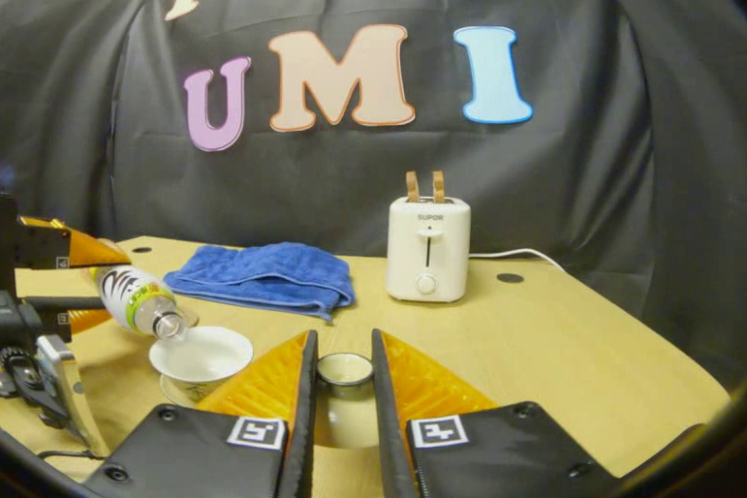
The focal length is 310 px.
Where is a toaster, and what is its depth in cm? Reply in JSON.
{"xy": [428, 248], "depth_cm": 44.0}
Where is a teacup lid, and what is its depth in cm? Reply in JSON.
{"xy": [344, 369], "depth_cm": 11.8}
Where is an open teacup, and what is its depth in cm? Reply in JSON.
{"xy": [202, 357], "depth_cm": 20.6}
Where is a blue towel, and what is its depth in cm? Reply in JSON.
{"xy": [260, 279], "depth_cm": 47.4}
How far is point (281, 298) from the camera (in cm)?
43.6
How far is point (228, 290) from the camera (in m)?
0.453
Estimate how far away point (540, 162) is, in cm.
60.2
